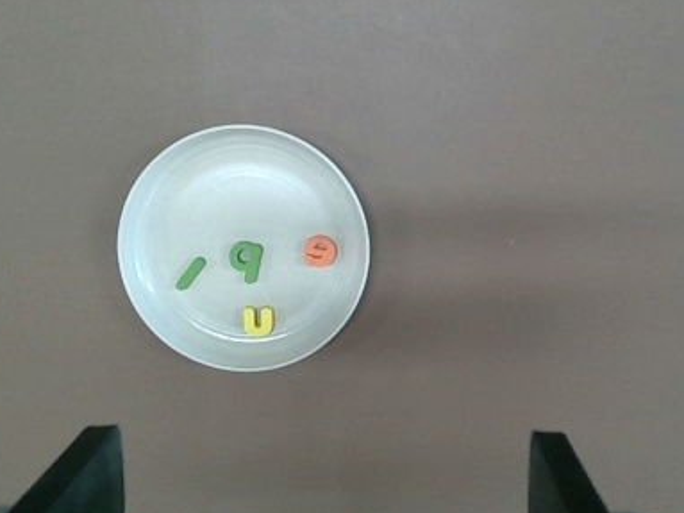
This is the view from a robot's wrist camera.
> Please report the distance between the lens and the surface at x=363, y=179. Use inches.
Its depth is about 21.9 inches.
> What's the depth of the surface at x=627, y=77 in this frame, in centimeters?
It's 52.6 centimeters away.
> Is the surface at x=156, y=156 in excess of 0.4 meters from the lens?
Yes
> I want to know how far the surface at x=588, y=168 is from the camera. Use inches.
Looks like 21.4 inches.
